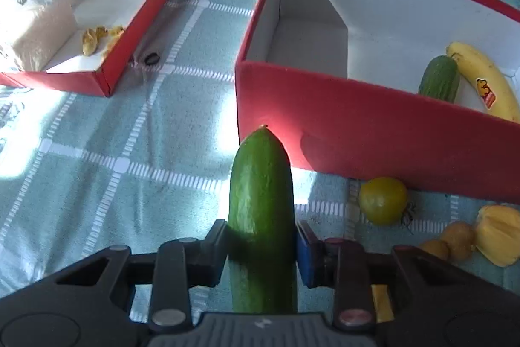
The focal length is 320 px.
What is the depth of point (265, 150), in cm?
14.5
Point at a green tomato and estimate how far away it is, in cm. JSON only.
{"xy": [382, 200], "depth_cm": 19.6}
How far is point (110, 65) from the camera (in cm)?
25.2
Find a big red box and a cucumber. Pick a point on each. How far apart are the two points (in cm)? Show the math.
Big red box: at (401, 143), depth ≈ 18.0 cm
Cucumber: at (261, 215), depth ≈ 13.4 cm
Gap across the image ≈ 9.1 cm
Depth gap = 18.0 − 13.4 = 4.6 cm
Distance = √(gap across the image² + depth gap²) = √(9.1² + 4.6²) = 10.2 cm
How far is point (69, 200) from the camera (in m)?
0.21
